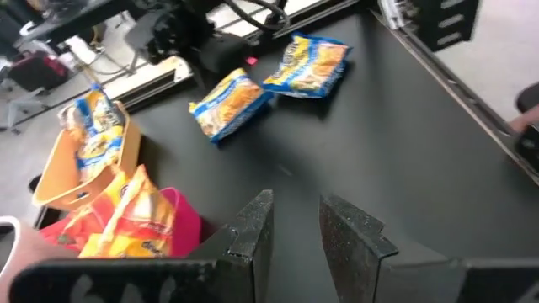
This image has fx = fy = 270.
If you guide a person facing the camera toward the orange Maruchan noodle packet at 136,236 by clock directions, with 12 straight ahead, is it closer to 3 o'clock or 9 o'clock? 3 o'clock
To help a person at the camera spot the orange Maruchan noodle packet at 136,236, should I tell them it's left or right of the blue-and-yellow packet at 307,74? Left
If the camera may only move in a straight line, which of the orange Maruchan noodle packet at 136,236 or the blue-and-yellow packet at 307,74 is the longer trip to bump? The blue-and-yellow packet
